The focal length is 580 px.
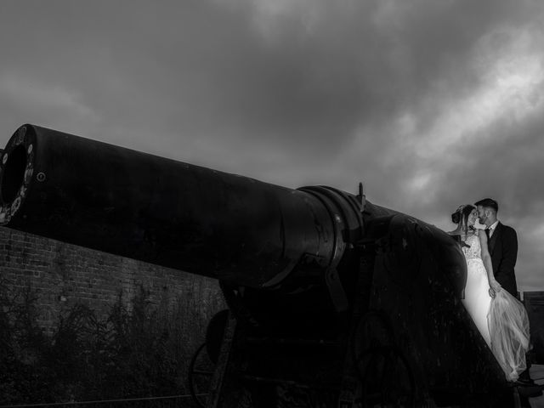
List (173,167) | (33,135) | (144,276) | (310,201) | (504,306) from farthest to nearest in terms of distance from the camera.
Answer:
1. (144,276)
2. (504,306)
3. (310,201)
4. (173,167)
5. (33,135)

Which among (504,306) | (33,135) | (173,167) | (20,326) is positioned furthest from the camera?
(20,326)

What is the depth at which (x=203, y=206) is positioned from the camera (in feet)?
9.39

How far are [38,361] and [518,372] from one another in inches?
247

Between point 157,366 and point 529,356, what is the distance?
6443 mm

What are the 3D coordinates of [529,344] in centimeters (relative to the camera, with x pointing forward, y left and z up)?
(511, -225, -123)

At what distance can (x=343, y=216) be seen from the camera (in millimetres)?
3562

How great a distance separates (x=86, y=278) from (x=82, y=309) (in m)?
0.47

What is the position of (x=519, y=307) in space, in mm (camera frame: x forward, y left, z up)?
(5188, -2198, -916)

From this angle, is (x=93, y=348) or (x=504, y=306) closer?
(x=504, y=306)

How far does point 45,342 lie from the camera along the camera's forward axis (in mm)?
8297

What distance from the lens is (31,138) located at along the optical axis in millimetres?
2438

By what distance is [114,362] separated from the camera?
9.25 metres

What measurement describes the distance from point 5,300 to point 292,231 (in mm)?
6101

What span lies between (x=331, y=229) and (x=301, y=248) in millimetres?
283

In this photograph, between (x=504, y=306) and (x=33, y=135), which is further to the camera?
(x=504, y=306)

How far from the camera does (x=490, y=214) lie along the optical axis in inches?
213

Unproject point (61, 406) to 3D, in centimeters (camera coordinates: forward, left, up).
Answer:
(823, 296, -285)

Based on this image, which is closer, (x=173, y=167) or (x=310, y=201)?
(x=173, y=167)

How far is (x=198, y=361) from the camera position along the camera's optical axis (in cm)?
1125

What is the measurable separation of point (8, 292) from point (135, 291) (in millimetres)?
2189

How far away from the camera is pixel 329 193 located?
12.2 ft

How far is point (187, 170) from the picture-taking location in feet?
9.57
